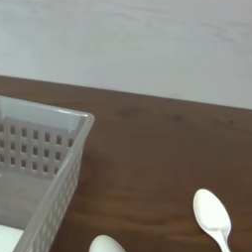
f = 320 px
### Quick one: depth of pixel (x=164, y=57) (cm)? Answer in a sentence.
The distance between the lens and pixel (x=164, y=57) is 58.9 cm.

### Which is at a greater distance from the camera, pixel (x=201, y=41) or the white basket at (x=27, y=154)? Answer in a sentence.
Of pixel (x=201, y=41) and the white basket at (x=27, y=154), the one with the larger depth is pixel (x=201, y=41).

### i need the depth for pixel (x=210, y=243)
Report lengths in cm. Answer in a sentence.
The estimated depth of pixel (x=210, y=243) from the camera is 32.7 cm.

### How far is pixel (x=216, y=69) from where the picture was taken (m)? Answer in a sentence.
Pixel (x=216, y=69) is at a depth of 0.599 m.

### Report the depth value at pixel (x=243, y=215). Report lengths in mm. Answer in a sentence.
In this image, the depth of pixel (x=243, y=215) is roughly 371 mm.

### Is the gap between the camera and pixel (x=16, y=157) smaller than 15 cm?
no

